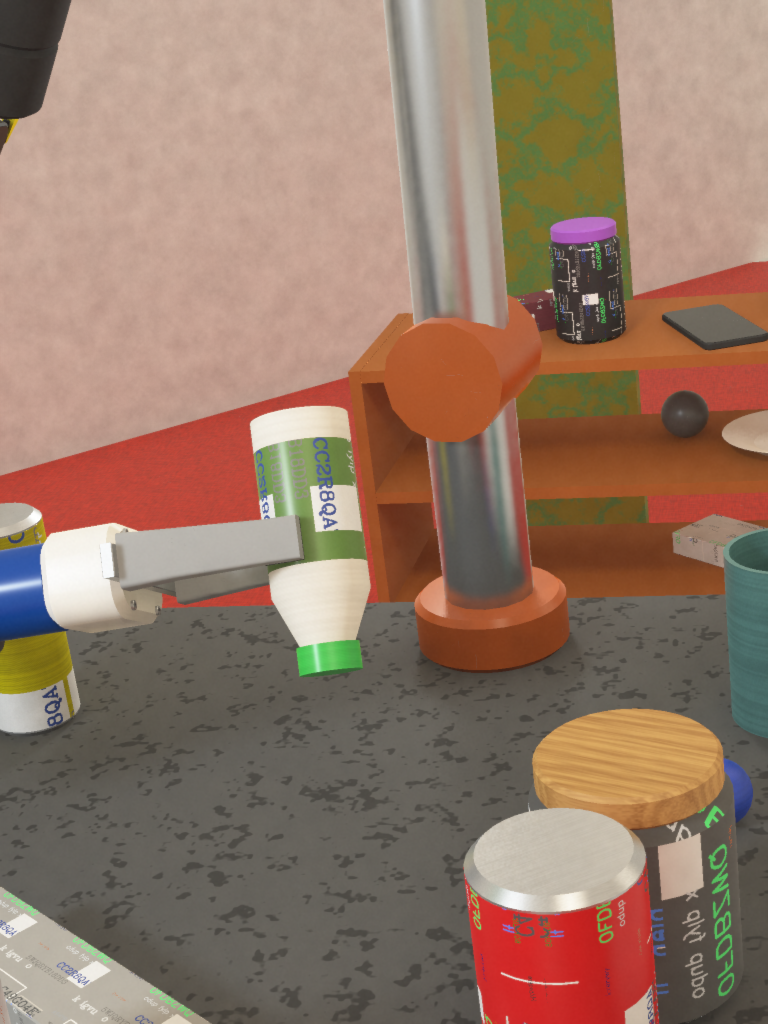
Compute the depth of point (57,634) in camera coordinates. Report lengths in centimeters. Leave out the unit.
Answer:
101.7
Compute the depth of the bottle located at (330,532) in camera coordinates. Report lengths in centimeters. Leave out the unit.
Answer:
78.8
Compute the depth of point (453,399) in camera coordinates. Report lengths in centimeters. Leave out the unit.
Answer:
97.6
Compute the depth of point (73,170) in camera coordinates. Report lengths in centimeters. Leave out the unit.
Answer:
402.9
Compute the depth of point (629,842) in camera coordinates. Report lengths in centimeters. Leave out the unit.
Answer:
61.5
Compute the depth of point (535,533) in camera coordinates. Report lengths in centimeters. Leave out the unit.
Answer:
214.6
